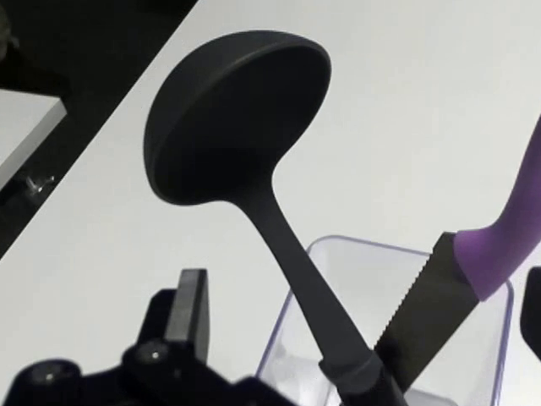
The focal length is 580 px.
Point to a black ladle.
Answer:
(238, 121)

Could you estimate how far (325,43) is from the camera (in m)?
0.73

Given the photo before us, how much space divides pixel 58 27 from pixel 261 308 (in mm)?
2220

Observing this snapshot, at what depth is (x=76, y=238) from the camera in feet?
1.88

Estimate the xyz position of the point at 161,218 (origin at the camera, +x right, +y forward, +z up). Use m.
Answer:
(-0.109, 0.573, -0.016)

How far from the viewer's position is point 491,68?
0.65 m

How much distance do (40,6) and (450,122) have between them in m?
2.37

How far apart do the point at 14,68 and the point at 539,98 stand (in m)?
1.91

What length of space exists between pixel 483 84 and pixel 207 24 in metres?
0.38

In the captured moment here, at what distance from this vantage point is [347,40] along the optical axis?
731 mm

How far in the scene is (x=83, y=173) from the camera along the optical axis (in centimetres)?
63.7

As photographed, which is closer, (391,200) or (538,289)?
(538,289)

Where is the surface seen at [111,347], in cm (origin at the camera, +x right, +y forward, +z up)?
(-13.4, 48.0, -12.2)

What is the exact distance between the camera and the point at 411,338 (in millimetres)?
295

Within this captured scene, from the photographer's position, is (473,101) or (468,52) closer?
(473,101)

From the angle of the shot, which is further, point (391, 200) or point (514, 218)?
point (391, 200)

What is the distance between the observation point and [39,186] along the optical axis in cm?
72.9

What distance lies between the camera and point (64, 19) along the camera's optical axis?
7.890 feet
